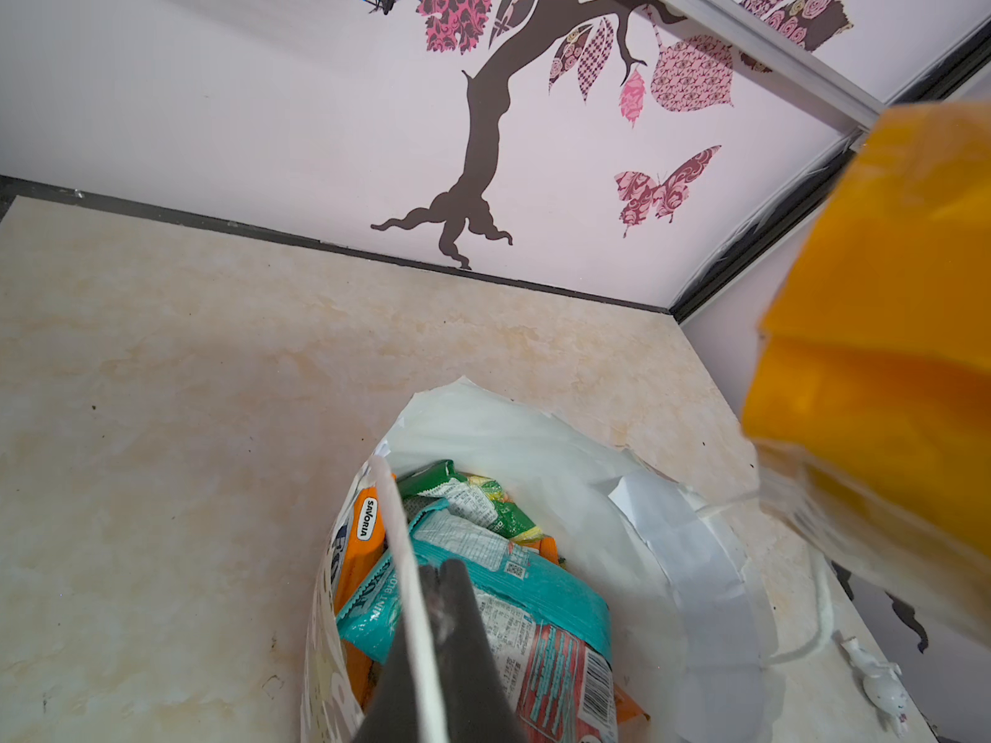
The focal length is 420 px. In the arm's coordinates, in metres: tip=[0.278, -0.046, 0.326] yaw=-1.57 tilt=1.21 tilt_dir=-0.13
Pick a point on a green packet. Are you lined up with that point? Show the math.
Green packet: pixel (439, 478)
Where the gripper would land if lowered vertically: (289, 703)
Gap right in the image ≈ 0.055 m
Gap up in the image ≈ 0.098 m
Image right, in the arm's axes = (cos(yaw), sin(yaw)) = (cos(-1.57), sin(-1.57)) = (0.001, -1.000)
Image up, in the arm's axes = (-sin(yaw), cos(yaw)) = (1.000, 0.001)
Move = gap right · image right + gap up · image up = 0.055 · (0.001, -1.000) + 0.098 · (1.000, 0.001) = (0.098, -0.055) m
Goal = tip + move = (0.278, -0.046) + (0.098, -0.055) = (0.376, -0.101) m
Distance to move = √(0.098² + (-0.055)²) = 0.112 m
Lined up (within 0.02 m)? 0.112 ≥ 0.02, so no
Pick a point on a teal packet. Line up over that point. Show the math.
Teal packet: pixel (510, 580)
Where the gripper would land if lowered vertically: (289, 703)
Gap right in the image ≈ 0.090 m
Gap up in the image ≈ 0.039 m
Image right, in the arm's axes = (cos(yaw), sin(yaw)) = (cos(-1.57), sin(-1.57)) = (0.001, -1.000)
Image up, in the arm's axes = (-sin(yaw), cos(yaw)) = (1.000, 0.001)
Move = gap right · image right + gap up · image up = 0.090 · (0.001, -1.000) + 0.039 · (1.000, 0.001) = (0.039, -0.090) m
Goal = tip + move = (0.278, -0.046) + (0.039, -0.090) = (0.317, -0.136) m
Distance to move = √(0.039² + (-0.090)²) = 0.098 m
Lined up to begin with (within 0.02 m)? 0.098 ≥ 0.02, so no
